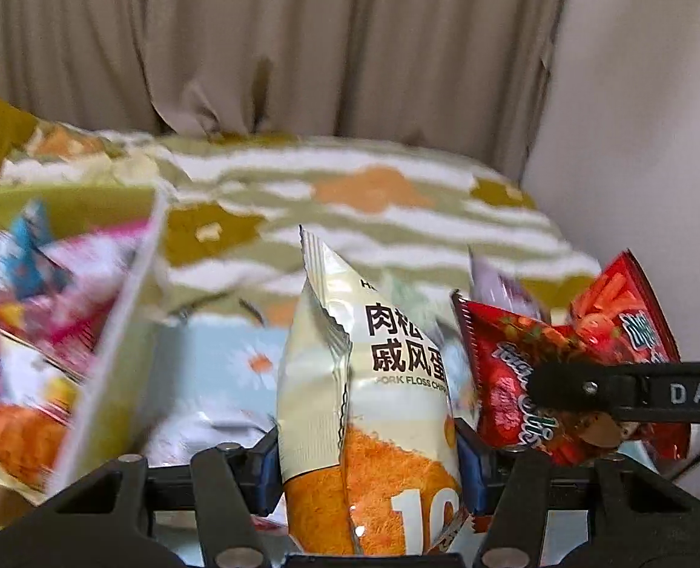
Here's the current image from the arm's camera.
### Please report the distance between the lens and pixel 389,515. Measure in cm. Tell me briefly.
About 9.7 centimetres.

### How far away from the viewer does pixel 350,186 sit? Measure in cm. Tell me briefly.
It's 103.4 centimetres away.

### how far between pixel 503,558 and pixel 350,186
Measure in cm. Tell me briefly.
About 101.5 centimetres, straight-line.

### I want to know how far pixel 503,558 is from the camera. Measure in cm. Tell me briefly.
I'd estimate 5.6 centimetres.

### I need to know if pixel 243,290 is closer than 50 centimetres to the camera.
no

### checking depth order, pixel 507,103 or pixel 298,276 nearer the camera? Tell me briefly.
Pixel 298,276 is nearer the lens.

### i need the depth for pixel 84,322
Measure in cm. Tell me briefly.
It's roughly 27.6 centimetres from the lens.

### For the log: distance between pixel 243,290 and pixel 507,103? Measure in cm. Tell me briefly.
The distance is about 111.5 centimetres.

